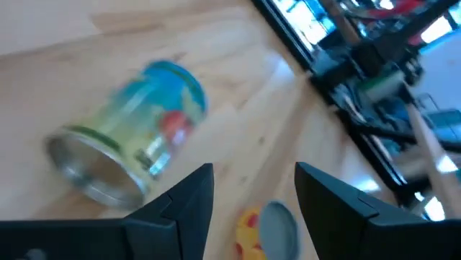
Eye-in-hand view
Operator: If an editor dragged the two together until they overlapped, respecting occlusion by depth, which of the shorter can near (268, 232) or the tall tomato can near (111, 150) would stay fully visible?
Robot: the tall tomato can
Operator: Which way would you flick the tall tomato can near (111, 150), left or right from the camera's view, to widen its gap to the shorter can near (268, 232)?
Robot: left
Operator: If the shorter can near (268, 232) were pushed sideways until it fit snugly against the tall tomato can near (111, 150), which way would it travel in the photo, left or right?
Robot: left
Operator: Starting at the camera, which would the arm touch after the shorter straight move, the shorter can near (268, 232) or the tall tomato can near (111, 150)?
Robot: the tall tomato can
